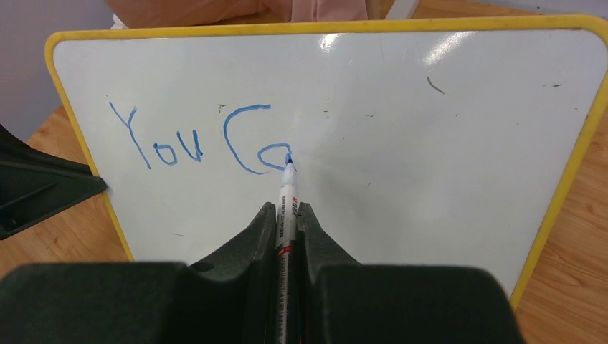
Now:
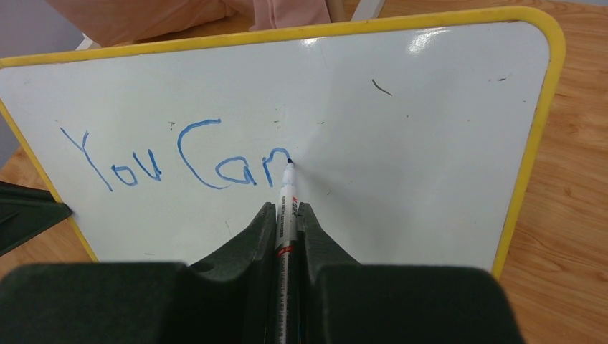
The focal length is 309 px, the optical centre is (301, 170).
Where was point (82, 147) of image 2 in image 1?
[127, 123]
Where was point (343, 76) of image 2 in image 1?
[399, 71]
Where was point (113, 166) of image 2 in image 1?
[155, 144]
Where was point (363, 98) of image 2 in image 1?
[416, 94]
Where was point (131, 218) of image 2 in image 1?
[164, 197]
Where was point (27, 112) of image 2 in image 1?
[79, 85]
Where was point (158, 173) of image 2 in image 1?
[200, 154]
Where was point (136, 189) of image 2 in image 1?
[175, 168]
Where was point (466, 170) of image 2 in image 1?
[508, 172]
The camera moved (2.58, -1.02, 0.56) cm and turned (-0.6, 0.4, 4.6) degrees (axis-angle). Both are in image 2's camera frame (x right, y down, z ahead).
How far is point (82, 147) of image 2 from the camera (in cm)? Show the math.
In image 1: (127, 123)
Lens distortion: small
Corrected for the turn = (127, 123) rotated by (0.6, -0.4, -4.6) degrees = (121, 134)
Disparity in x = 121 - 82 = 39 px
Pixels from centre = 121 - 301 = -180 px
Depth = (focal length × move right - pixels from centre × move ahead) / disparity = (309 × 2.58 - (-180) × 0.56) / 39 = (797.22 - (-100.8)) / 39 = 898.02 / 39 = 23.0 cm
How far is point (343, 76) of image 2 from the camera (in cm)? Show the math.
In image 1: (399, 71)
Lens distortion: small
Corrected for the turn = (399, 71) rotated by (0.6, -0.4, -4.6) degrees = (389, 60)
Disparity in x = 389 - 343 = 46 px
Pixels from centre = 389 - 301 = 88 px
Depth = (focal length × move right - pixels from centre × move ahead) / disparity = (309 × 2.58 - 88 × 0.56) / 46 = (797.22 - 49.28) / 46 = 747.94 / 46 = 16.3 cm
